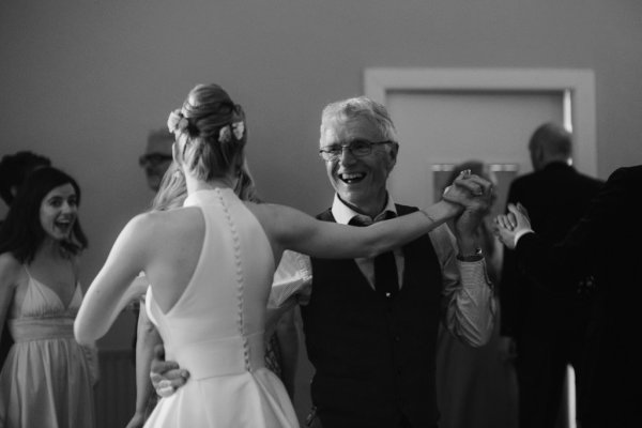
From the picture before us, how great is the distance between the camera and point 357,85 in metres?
4.87

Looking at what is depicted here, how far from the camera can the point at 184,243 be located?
6.42 ft

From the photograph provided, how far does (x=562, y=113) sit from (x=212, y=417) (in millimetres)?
3612

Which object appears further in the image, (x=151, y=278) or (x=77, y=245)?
(x=77, y=245)

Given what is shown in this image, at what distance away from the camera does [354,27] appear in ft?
16.0

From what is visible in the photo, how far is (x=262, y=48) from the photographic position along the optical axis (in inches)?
190

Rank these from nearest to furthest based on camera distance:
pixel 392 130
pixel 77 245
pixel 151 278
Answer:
pixel 151 278 → pixel 392 130 → pixel 77 245

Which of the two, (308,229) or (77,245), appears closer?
(308,229)

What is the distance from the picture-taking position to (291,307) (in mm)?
2555

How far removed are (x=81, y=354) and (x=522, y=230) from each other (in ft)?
7.28

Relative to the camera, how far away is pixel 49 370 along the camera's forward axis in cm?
396

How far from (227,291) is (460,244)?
2.60 feet

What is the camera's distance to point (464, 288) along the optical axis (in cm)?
252

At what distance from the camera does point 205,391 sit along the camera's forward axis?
2004mm

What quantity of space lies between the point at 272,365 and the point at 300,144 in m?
2.09

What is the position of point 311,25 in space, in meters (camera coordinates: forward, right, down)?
(4.86, -0.05, -0.97)

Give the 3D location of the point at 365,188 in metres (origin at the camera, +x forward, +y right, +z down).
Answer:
(2.62, 0.12, -0.07)

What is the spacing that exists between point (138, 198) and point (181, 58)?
29.2 inches

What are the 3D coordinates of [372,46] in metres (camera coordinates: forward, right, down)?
(4.88, 0.27, -0.86)

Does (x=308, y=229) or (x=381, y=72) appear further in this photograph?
(x=381, y=72)

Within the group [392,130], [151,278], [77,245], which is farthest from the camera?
[77,245]

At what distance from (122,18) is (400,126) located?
1.54 m

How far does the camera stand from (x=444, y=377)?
4.80m
